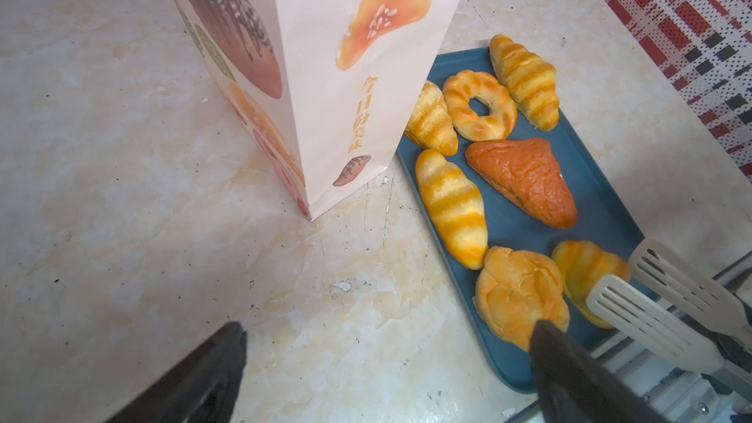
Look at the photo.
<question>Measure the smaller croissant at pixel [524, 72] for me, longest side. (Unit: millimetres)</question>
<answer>Approximately 148mm.</answer>
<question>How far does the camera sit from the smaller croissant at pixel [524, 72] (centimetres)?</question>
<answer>Approximately 40.3cm.</answer>
